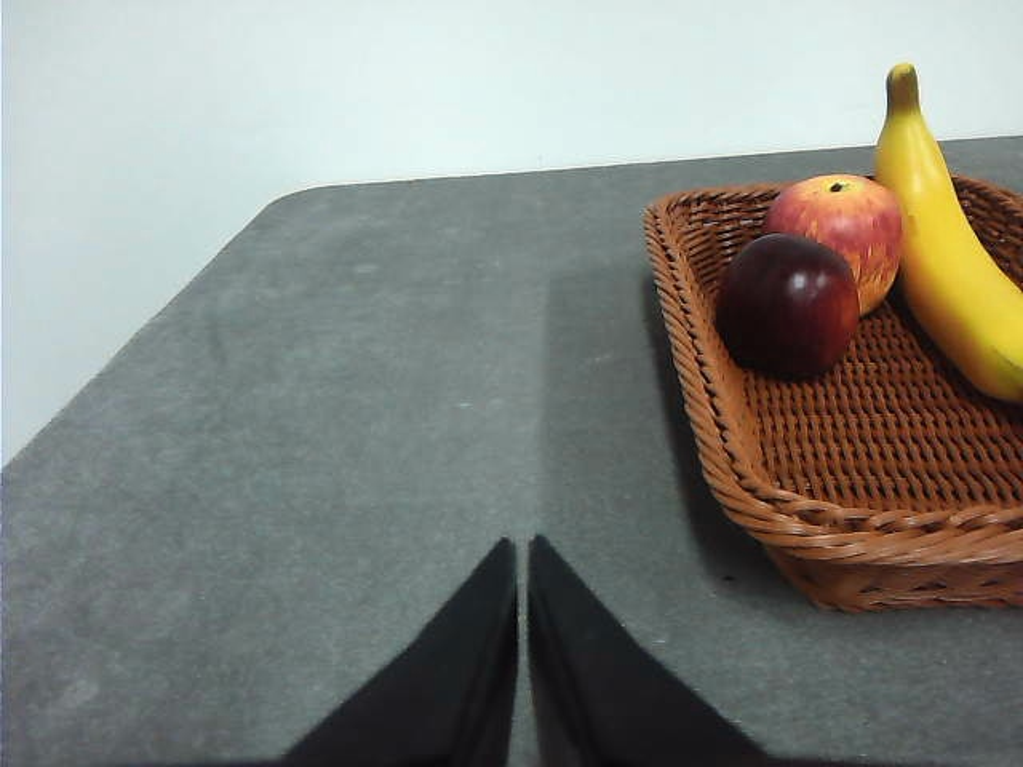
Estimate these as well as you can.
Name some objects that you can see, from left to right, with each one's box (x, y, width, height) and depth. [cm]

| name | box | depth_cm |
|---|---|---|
| brown wicker basket | [644, 177, 379, 433] | 28.7 |
| dark red apple | [716, 233, 142, 146] | 32.3 |
| red yellow apple | [764, 174, 138, 142] | 35.3 |
| yellow banana | [874, 64, 149, 339] | 32.5 |

